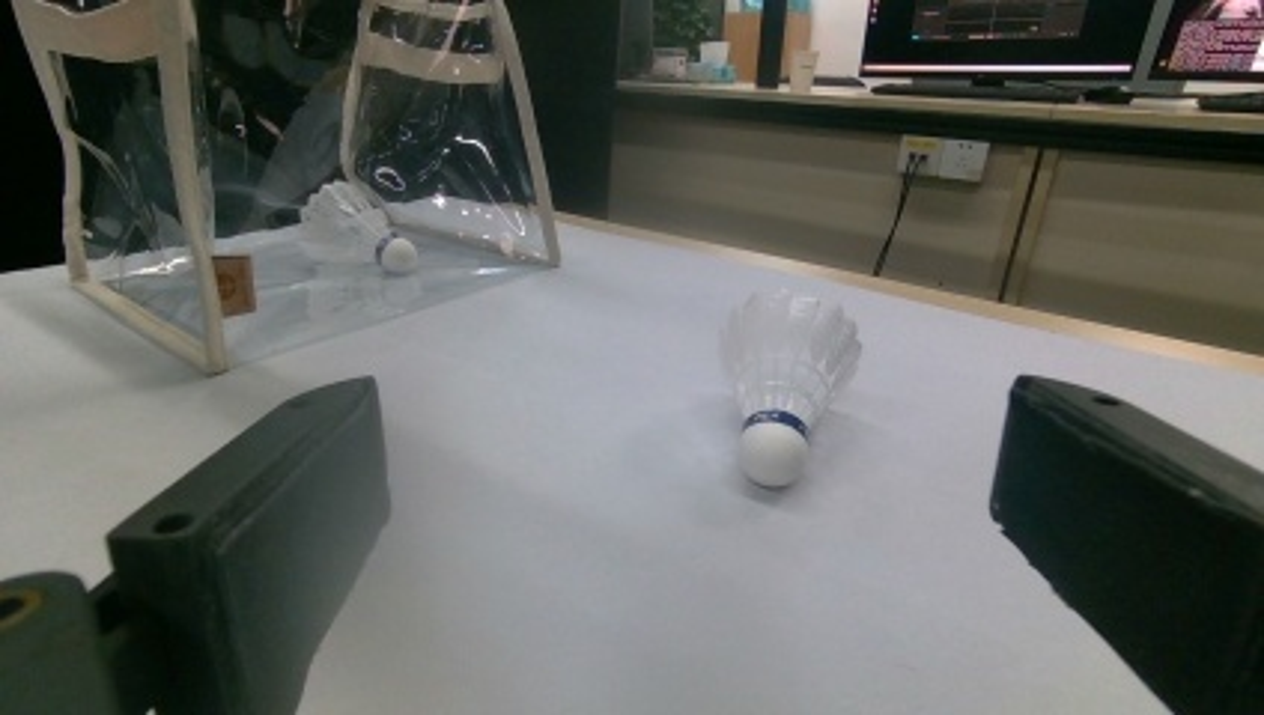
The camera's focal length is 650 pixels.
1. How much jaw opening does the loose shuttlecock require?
5.0 centimeters or so.
